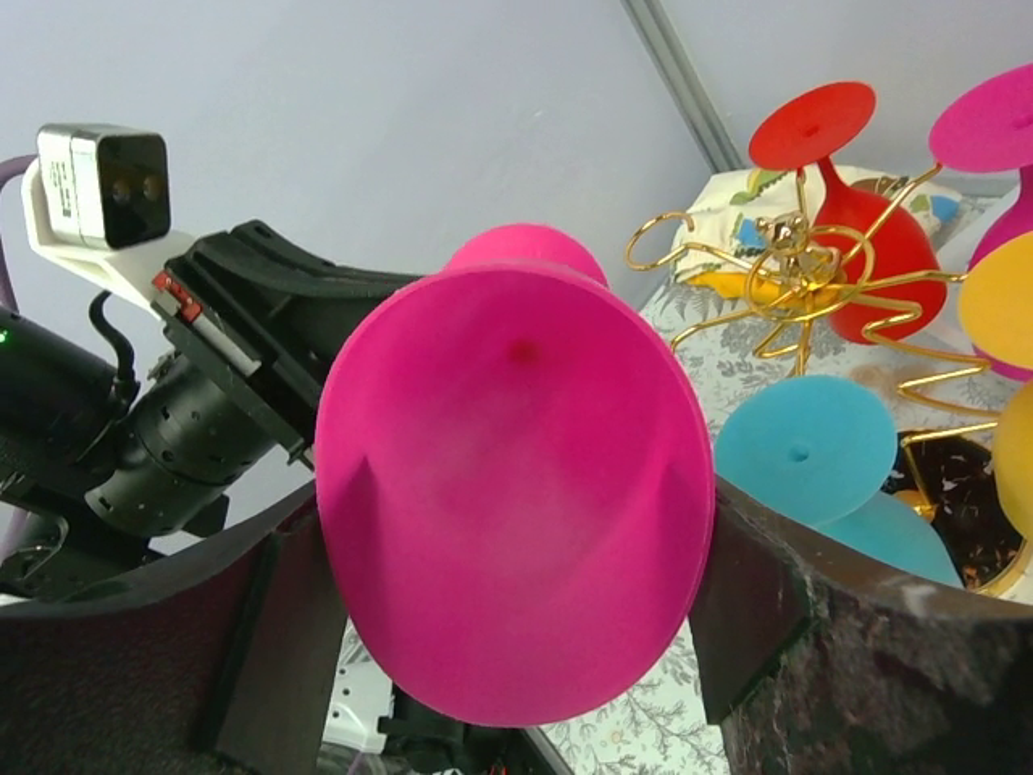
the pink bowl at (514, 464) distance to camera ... 15 centimeters
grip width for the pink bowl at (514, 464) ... 7 centimeters
